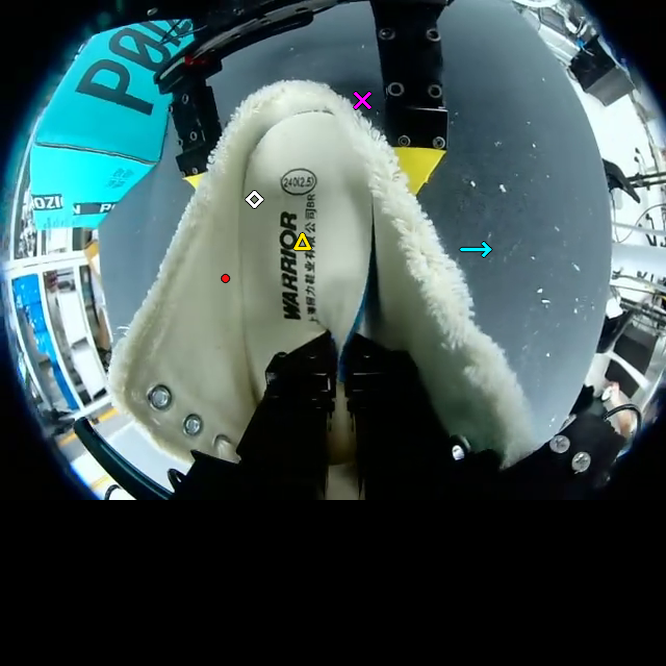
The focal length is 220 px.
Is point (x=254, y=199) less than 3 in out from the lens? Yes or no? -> No
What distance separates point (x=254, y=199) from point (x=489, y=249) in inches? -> They're about 4.8 in apart.
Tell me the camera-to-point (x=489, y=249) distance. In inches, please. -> It's about 3.8 in away.
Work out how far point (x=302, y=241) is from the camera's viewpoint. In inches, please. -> Approximately 3.8 in.
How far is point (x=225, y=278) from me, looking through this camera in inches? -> The depth is 3.6 in.
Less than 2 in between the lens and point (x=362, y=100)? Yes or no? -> No
